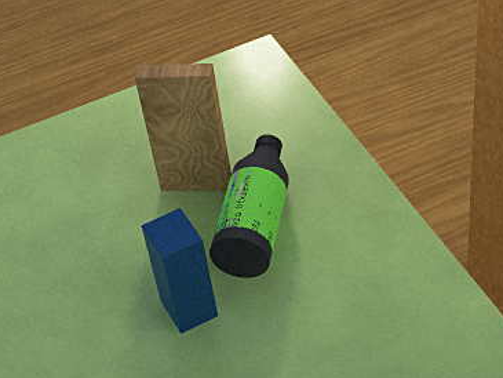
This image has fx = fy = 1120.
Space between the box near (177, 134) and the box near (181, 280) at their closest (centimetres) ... 13.5 cm
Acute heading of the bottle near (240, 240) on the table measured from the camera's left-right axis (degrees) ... 79°
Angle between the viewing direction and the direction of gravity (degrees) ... 45°
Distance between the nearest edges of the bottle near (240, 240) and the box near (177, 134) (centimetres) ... 0.9 cm
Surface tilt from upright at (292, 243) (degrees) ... 90°
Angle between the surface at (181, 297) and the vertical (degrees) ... 0°
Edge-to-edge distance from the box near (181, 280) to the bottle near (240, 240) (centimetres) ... 2.1 cm
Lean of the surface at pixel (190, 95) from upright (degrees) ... 0°
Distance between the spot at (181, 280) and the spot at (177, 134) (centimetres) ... 19.5 cm
